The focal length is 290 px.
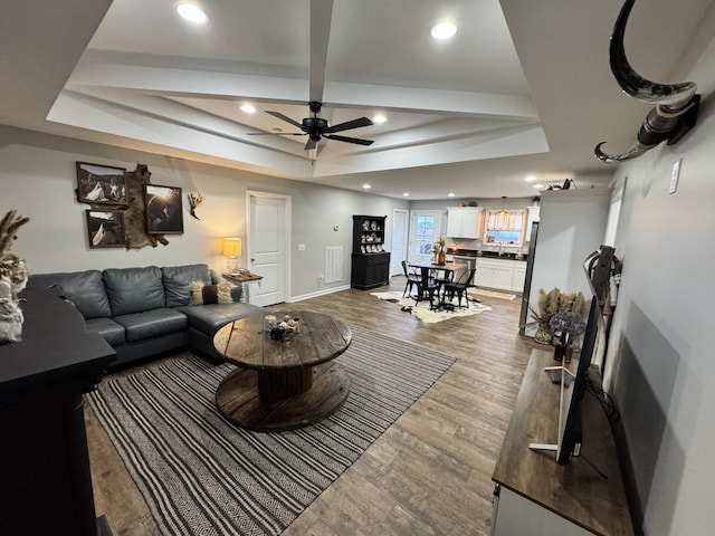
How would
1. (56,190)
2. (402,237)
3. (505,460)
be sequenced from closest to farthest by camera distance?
(505,460), (56,190), (402,237)

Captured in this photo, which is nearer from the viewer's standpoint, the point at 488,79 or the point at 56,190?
the point at 488,79

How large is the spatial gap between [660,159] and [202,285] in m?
4.33

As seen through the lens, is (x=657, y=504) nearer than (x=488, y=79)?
Yes

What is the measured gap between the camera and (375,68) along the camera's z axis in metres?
2.25

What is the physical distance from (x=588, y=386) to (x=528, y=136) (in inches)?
96.2

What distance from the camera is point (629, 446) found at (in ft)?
4.35

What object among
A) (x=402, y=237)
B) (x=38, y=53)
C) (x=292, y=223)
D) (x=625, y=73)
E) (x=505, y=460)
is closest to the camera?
(x=625, y=73)

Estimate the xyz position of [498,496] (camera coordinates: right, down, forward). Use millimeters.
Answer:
(575, 929, 1192)

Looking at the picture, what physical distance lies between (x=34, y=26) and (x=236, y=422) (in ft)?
8.15

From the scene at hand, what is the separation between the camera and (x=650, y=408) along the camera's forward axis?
3.73 feet

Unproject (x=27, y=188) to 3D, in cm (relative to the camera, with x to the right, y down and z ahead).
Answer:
(-337, -81, 299)

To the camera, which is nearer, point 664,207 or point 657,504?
point 657,504

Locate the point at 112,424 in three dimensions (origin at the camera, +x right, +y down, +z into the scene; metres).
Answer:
(-1.85, 1.18, 2.21)

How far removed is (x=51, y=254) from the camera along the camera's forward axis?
3.18 m

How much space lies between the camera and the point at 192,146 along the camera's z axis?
11.6 feet

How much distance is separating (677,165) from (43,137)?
5003 millimetres

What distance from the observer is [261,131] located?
3.88m

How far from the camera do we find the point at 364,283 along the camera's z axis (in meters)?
6.99

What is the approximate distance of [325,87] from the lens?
2.51 metres

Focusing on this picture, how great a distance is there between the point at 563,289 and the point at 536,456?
11.5 feet

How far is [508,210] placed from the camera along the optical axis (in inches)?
297

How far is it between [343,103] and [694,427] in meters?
2.75
